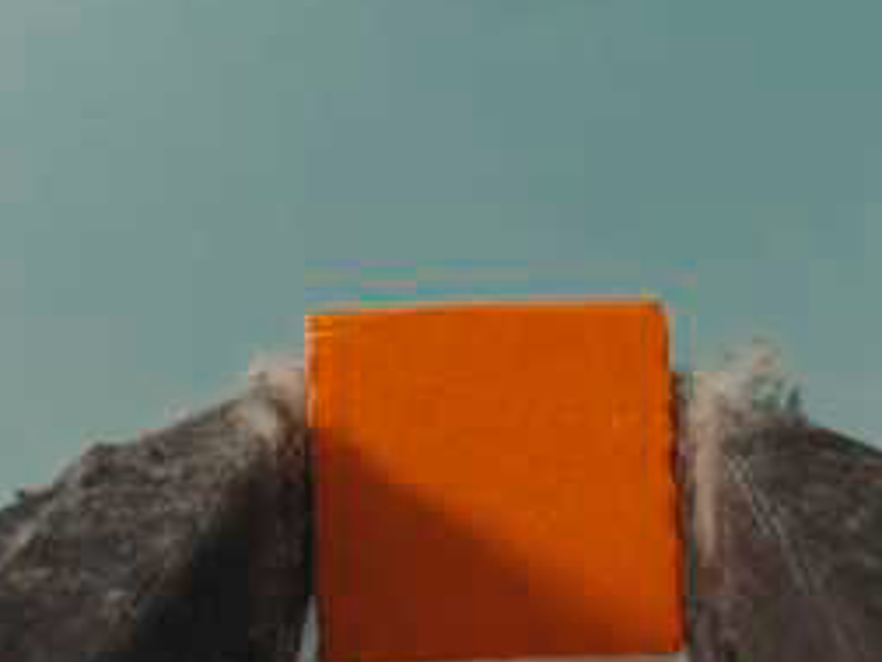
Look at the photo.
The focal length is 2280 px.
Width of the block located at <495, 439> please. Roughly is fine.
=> 2 centimetres
